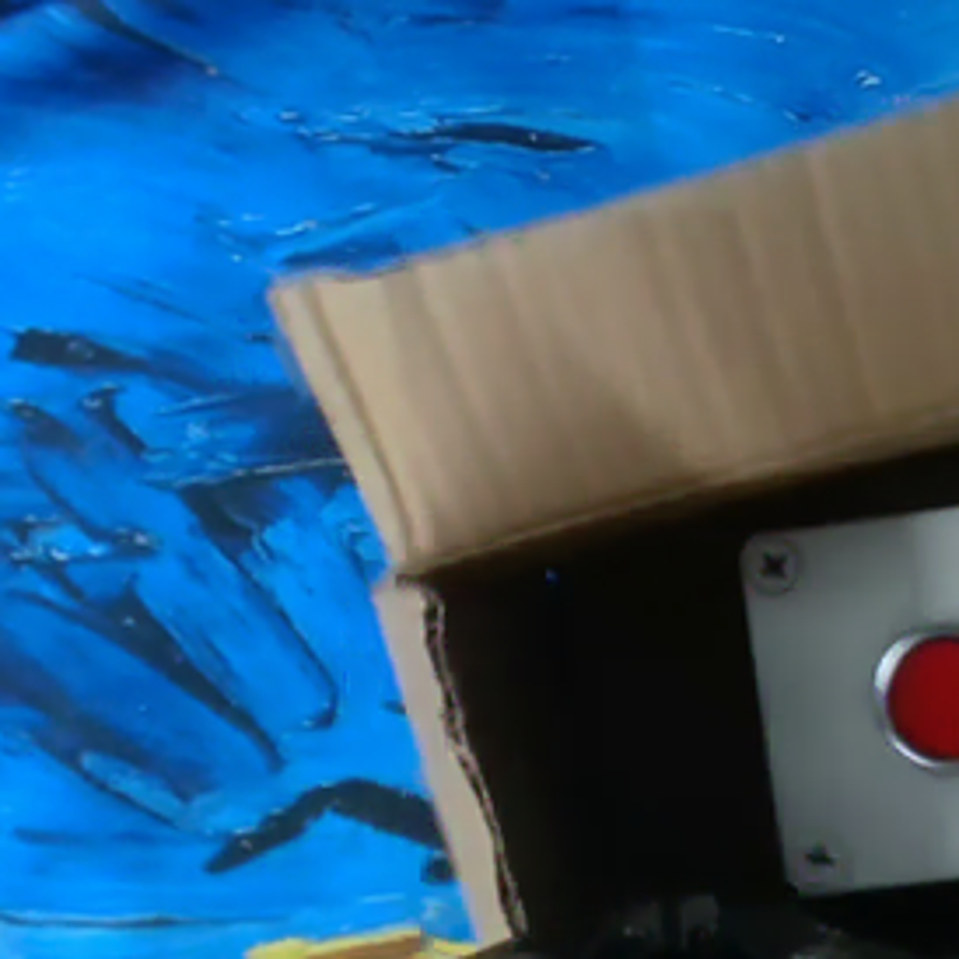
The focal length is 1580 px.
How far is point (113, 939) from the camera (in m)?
0.430
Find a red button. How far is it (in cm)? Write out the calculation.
Position in the image: (946, 694)
Opposite edges: (948, 638), (948, 761)
Size in pixels = 761 - 638 = 123 px
Real size ~ 2.4 cm
Depth = focal length * real size / size in pixels = 1580 * 2.4 / 123 = 30.8 cm
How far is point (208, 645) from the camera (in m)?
0.431
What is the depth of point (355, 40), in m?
0.435
